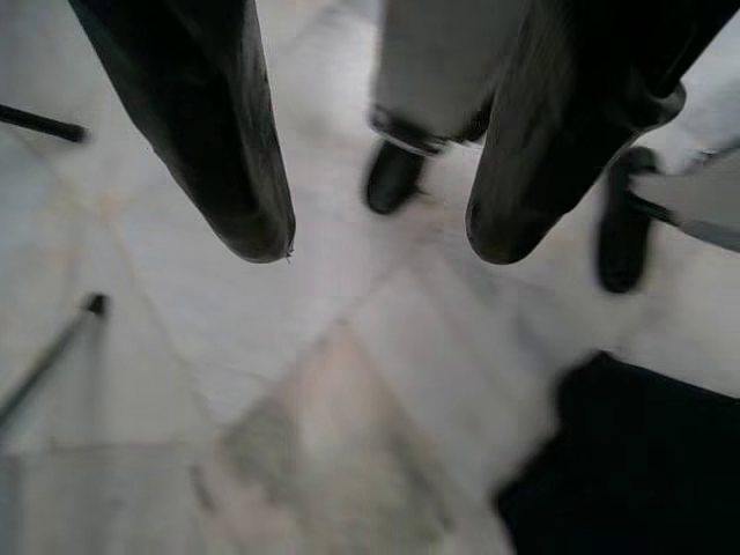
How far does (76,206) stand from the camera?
642 millimetres

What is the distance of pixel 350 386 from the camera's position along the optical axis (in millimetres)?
612

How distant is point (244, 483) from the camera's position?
0.616m

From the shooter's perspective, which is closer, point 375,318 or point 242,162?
point 242,162

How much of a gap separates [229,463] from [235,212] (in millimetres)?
622

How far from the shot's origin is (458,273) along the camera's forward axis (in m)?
0.609

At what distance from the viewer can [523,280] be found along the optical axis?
0.607m

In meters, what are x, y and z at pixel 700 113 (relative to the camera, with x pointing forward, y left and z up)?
(0.600, -0.427, 0.223)

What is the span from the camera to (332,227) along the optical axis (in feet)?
2.016

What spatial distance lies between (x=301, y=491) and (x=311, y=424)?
90 mm

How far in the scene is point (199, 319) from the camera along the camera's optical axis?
624 mm

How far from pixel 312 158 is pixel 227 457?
41.4cm

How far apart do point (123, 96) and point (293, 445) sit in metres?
0.603

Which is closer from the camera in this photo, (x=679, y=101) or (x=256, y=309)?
(x=679, y=101)

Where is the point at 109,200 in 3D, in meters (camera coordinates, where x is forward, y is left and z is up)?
(0.640, 0.364, 0.117)

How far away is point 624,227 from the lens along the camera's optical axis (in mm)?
600

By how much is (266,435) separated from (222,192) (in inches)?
23.61

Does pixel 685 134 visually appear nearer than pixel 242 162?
No

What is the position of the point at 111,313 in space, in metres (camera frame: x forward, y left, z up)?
(0.626, 0.353, -0.039)

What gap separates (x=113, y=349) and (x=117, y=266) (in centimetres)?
11.3

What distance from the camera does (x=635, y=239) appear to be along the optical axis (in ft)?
1.963
